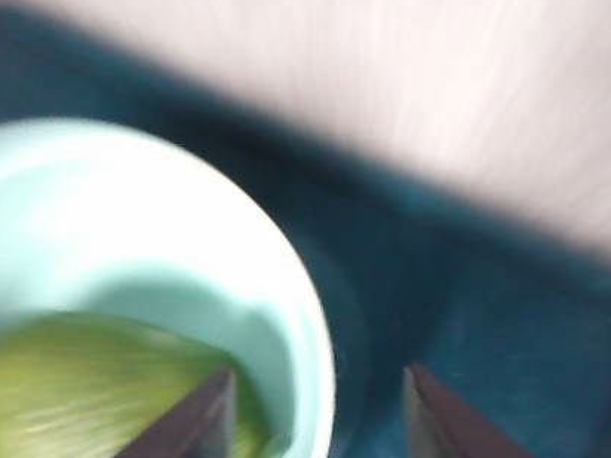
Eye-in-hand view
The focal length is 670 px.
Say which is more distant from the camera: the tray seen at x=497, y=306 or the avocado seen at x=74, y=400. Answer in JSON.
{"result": "tray"}
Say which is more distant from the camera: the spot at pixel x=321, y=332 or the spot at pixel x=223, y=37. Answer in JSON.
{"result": "spot at pixel x=223, y=37"}
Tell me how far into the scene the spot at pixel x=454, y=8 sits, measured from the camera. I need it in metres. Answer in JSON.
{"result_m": 0.202}
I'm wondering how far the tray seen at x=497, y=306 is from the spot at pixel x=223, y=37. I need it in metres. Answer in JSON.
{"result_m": 0.118}
